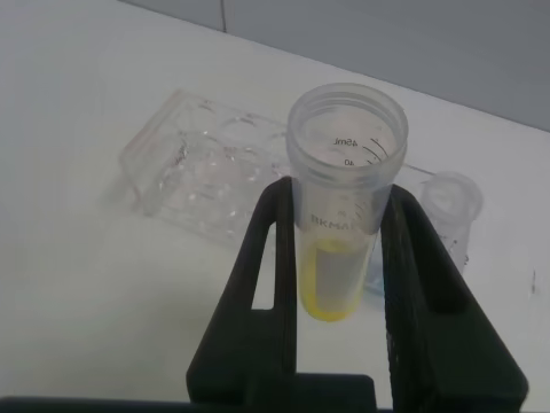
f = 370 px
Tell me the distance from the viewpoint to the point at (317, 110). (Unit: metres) about 0.109m
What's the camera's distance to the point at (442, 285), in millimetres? about 82mm
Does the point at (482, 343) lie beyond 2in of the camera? yes
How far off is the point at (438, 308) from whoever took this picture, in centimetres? about 7.9cm
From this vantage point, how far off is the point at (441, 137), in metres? about 0.373m
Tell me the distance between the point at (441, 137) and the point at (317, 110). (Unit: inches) about 12.3in
